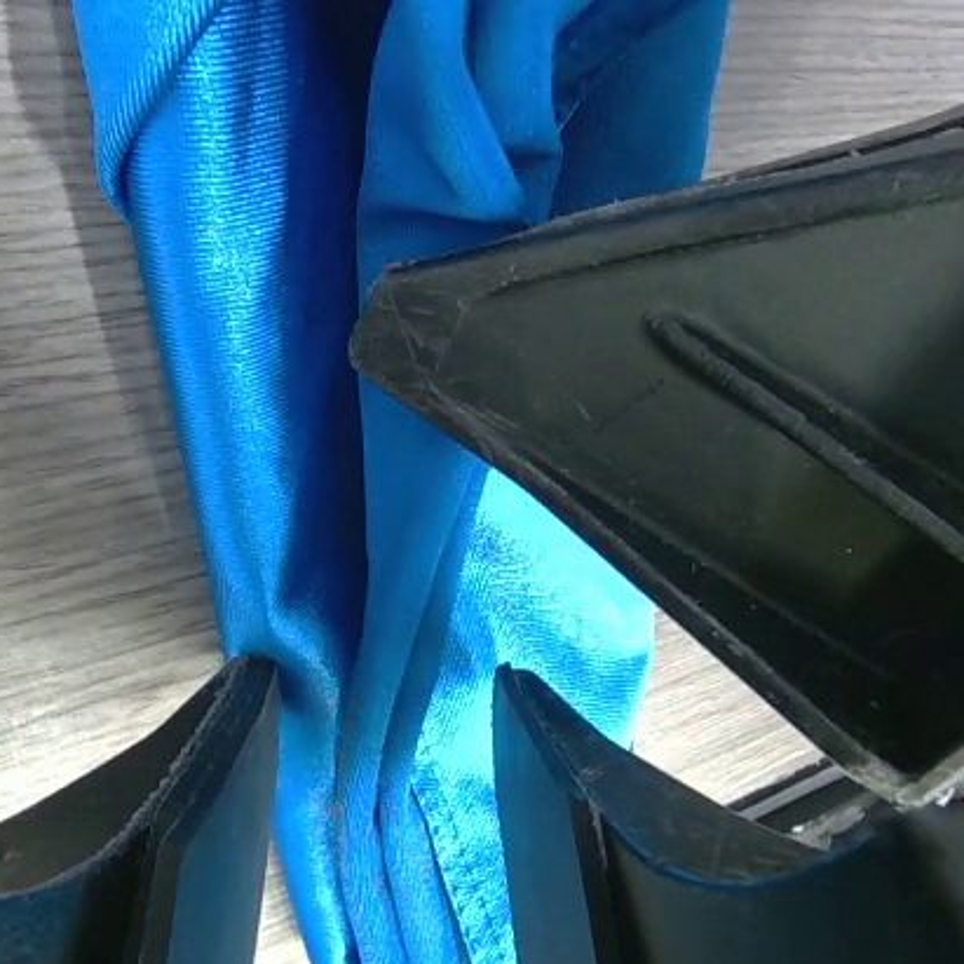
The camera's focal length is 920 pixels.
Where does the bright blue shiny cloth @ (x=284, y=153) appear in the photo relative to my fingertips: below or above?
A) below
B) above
B) above
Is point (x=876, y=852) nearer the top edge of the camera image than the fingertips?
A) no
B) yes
A) no
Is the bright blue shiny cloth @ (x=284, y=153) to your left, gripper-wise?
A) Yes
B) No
A) Yes
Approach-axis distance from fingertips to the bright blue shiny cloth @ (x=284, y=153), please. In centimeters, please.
2.2 cm.
